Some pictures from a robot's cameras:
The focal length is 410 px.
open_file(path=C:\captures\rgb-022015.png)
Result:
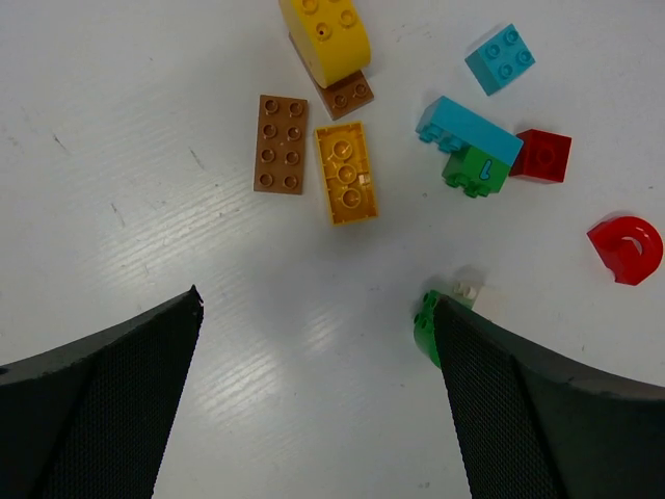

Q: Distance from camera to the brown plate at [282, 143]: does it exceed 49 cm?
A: No
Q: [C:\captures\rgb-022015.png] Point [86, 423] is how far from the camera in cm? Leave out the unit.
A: 8.2
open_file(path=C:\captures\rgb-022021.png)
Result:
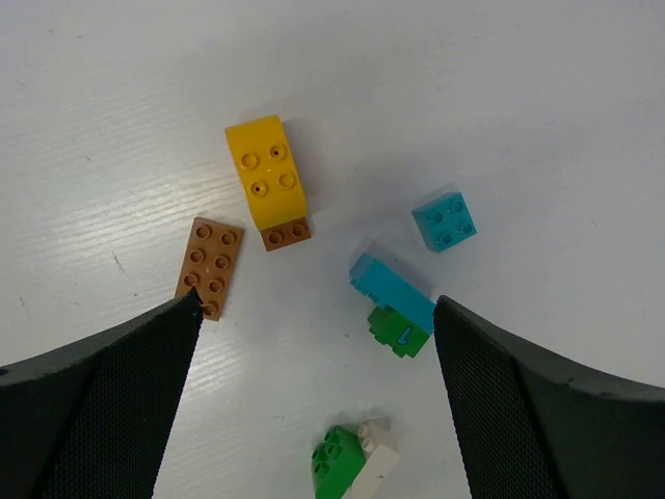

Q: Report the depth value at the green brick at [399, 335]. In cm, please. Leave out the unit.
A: 26.7
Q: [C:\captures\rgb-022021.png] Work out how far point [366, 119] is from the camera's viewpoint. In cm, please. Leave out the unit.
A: 27.7
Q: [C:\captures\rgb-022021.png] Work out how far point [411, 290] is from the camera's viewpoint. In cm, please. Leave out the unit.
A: 26.5
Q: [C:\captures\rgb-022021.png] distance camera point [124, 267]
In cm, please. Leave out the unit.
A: 26.5
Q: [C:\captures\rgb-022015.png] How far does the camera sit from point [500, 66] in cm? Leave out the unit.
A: 27.3
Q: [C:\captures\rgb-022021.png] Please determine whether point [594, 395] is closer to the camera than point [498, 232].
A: Yes
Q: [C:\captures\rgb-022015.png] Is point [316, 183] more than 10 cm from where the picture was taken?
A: Yes
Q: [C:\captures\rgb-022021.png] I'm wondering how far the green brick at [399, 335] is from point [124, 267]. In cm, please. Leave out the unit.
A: 18.6
